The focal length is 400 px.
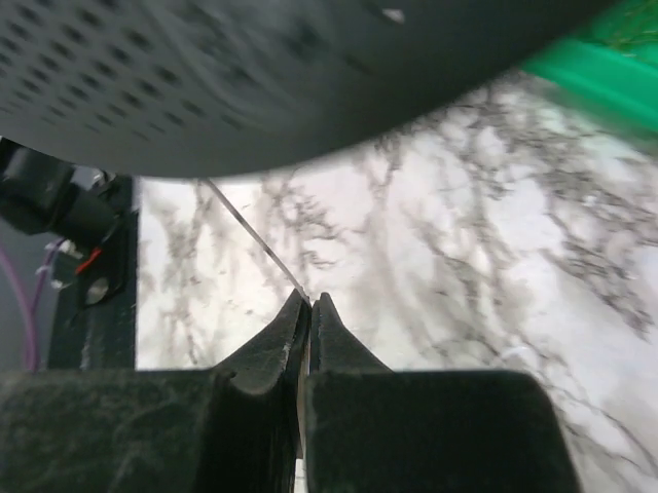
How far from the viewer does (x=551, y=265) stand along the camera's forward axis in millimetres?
256

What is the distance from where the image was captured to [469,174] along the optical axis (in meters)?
0.310

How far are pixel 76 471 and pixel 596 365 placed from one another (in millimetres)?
260

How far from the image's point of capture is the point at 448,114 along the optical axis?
0.343m

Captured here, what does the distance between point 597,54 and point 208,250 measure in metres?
0.353

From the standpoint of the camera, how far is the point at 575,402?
220 millimetres

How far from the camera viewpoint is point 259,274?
1.181 ft

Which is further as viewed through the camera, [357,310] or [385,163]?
[385,163]

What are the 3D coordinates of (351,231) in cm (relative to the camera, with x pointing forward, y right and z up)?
(33.6, 1.6, 1.5)

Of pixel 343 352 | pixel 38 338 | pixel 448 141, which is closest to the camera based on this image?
pixel 343 352

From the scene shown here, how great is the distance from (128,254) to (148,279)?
2.28 inches

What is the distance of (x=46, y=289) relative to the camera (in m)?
0.502

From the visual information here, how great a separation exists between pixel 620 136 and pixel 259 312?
29.8 centimetres

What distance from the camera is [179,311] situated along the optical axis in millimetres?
384

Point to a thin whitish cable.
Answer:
(252, 234)

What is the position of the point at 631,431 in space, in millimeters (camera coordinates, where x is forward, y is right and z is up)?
(204, 154, -94)

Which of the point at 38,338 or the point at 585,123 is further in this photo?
the point at 38,338

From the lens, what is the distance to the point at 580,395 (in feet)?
0.721
